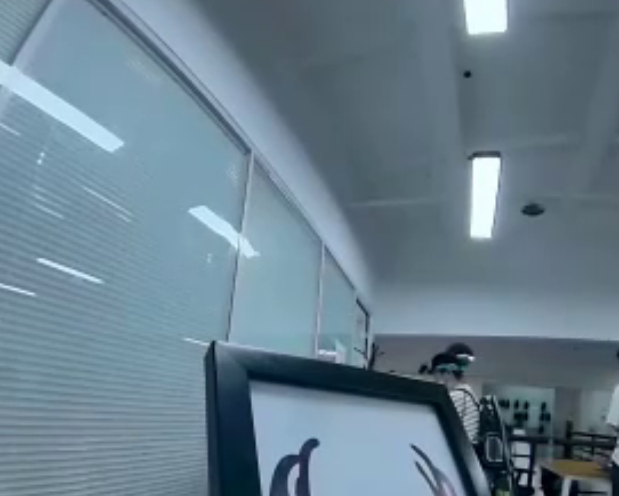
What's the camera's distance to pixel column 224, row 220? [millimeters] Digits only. 1486
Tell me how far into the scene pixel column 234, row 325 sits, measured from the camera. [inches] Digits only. 56.8
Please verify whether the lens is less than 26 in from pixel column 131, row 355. nope
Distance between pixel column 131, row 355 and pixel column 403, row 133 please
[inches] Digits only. 117.0
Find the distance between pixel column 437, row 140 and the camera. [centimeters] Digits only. 322.4
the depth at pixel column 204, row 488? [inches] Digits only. 42.2
